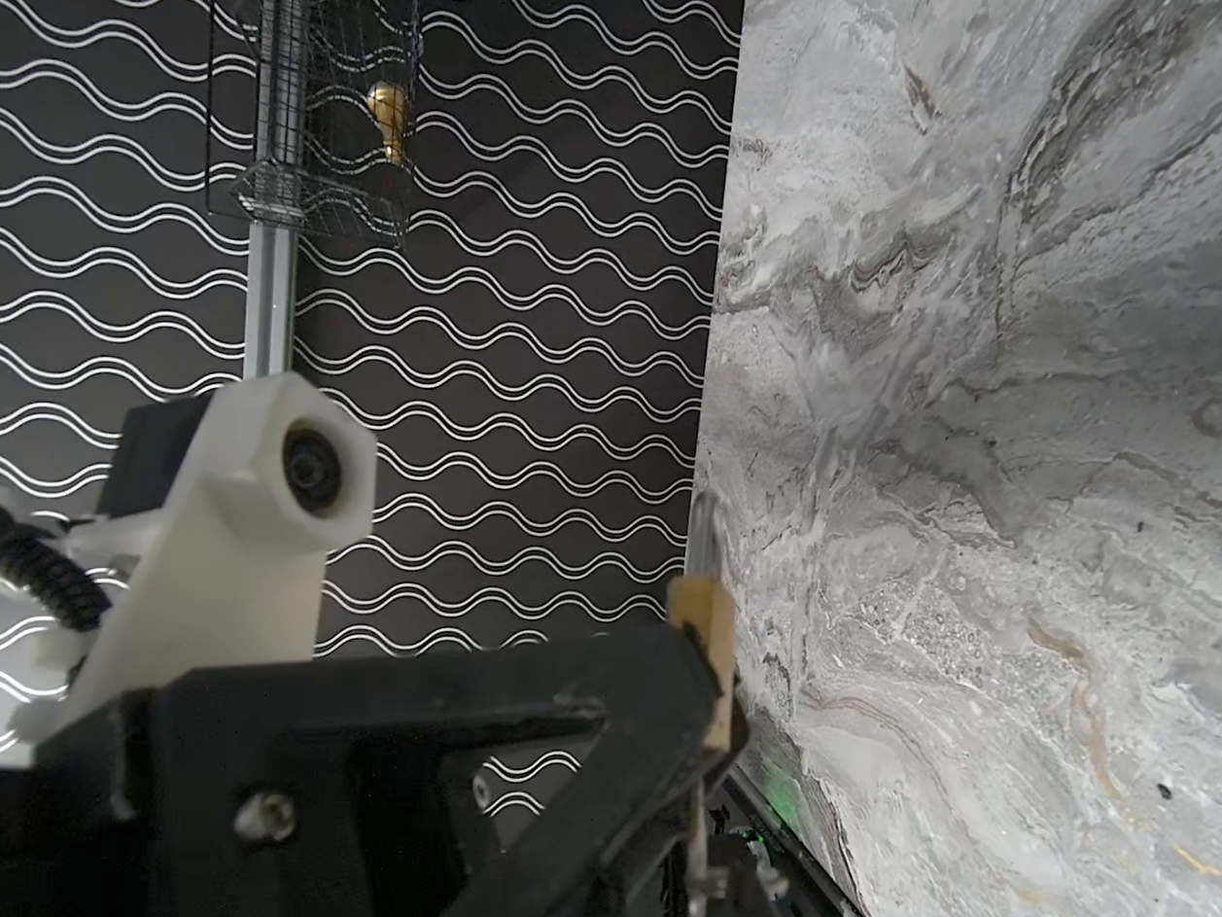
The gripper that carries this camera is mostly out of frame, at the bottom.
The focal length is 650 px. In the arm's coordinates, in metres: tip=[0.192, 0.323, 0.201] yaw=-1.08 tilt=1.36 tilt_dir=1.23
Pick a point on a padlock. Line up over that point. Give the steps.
Padlock: at (708, 631)
Going straight down, the gripper lands at: (668, 908)
Gap right in the picture ≈ 0.010 m
Gap up in the picture ≈ 0.036 m
Picture right, in the arm's axes = (cos(yaw), sin(yaw)) = (cos(-1.08), sin(-1.08)) = (0.471, -0.882)
Picture up, in the arm's axes = (-sin(yaw), cos(yaw)) = (0.882, 0.471)
Move = gap right · picture right + gap up · picture up = 0.010 · (0.471, -0.882) + 0.036 · (0.882, 0.471) = (0.036, 0.008) m
Target = tip + move = (0.192, 0.323) + (0.036, 0.008) = (0.228, 0.331) m
Distance to move = √(0.036² + 0.008²) = 0.037 m
Lined up before moving (within 0.02 m)? 0.037 ≥ 0.02, so no
